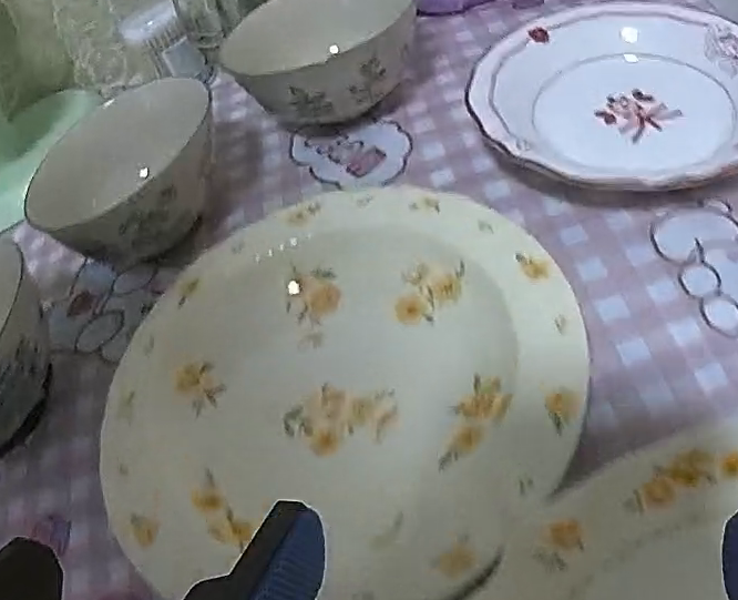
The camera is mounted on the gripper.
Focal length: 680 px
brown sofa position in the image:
Brown sofa not visible.
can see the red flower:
Yes.
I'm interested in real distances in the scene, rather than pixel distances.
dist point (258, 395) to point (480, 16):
12.8 inches.
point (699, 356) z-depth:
9.8 inches.
